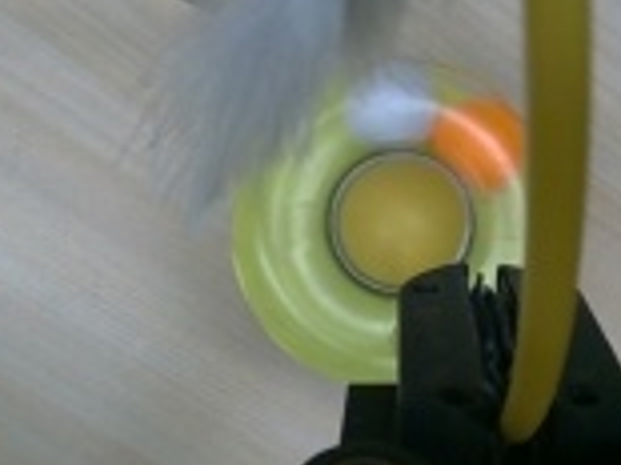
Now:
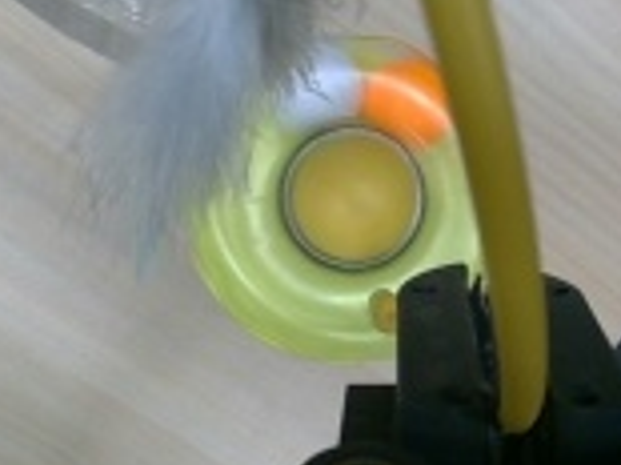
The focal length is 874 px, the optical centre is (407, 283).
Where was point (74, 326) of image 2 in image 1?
[69, 349]
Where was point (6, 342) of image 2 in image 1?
out of view
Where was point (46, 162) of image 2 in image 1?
[19, 124]
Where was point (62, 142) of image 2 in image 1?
[39, 95]
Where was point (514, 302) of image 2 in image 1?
moved
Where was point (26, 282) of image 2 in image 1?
[1, 291]
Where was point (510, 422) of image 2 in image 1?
on the gripper
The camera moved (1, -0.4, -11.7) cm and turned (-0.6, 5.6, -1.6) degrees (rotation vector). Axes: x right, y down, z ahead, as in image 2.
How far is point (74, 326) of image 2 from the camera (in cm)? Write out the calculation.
Match in image 1: (69, 349)
Lens distortion: small
With the camera's turn undone = (69, 349) rotated by (0.6, -5.6, 1.6) degrees = (-35, 331)
Shift in x = -35 − 74 = -109 px
Pixels from centre = -35 − 407 = -442 px
Depth = (focal length × move right − pixels from centre × move ahead) ÷ shift = (874 × 1 − (-442) × (-11.7)) ÷ (-109) = (874 − 5171.4) ÷ (-109) = -4297.4 ÷ (-109) = 39.4 cm
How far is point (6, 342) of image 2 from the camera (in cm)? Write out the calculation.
Match in image 1: out of view, so can't triangulate
Estimated depth ≈ 39.1 cm
